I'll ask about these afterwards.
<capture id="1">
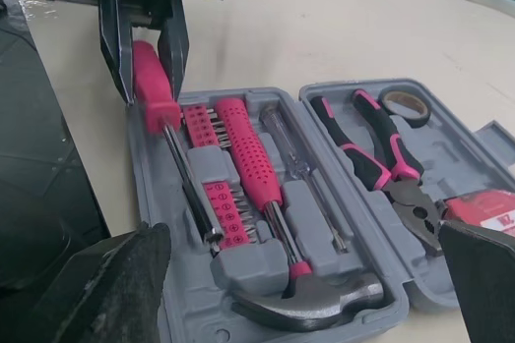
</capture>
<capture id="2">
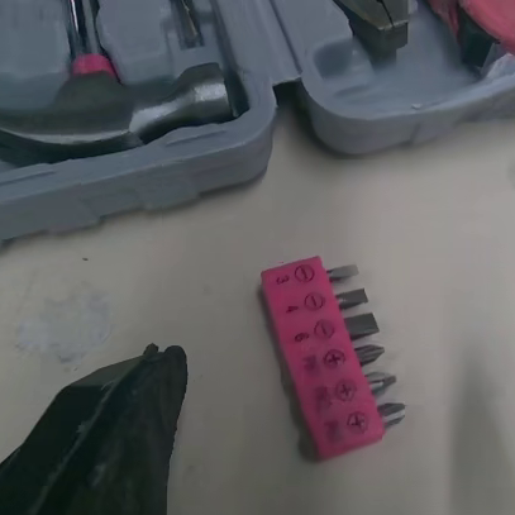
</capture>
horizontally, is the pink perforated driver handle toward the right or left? Right.
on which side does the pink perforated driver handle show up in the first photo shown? Left.
